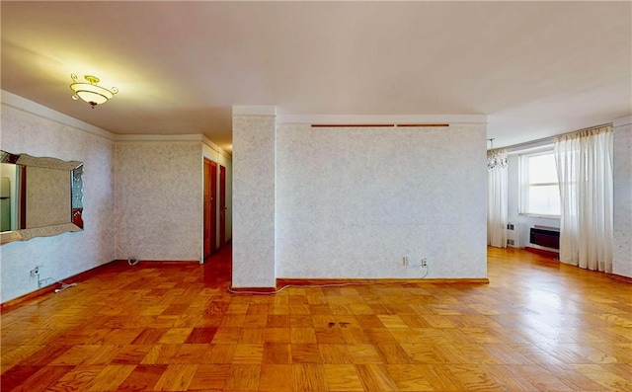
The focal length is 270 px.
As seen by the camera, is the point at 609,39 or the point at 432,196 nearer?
the point at 609,39

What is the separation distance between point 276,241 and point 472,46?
3.21m

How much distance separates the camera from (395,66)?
2.59 metres

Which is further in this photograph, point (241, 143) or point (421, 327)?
point (241, 143)

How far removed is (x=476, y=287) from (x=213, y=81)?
440cm

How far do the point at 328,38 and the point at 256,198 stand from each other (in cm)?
222

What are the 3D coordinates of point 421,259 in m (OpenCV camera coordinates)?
(1.61, 0.97, 4.16)

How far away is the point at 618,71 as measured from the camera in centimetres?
269

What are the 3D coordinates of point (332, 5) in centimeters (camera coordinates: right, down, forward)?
(11, -124, 177)

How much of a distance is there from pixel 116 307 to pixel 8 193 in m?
1.89

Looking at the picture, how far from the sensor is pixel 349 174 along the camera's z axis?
13.6 ft

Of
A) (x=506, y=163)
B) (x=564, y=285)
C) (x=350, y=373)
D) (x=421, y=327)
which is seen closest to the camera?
(x=350, y=373)

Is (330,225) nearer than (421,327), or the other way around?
(421,327)

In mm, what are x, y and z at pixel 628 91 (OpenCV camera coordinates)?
(3692, -1236, 3197)

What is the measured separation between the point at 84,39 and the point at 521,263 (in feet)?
23.5

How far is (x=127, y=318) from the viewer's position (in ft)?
9.50

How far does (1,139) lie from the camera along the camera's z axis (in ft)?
10.4

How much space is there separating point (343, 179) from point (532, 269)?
393 cm

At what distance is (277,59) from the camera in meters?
2.45

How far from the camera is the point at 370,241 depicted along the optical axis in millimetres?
4156

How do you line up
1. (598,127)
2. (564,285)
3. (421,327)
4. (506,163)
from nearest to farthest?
(421,327) → (564,285) → (598,127) → (506,163)

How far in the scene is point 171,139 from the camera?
5285 mm

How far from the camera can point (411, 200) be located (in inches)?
164
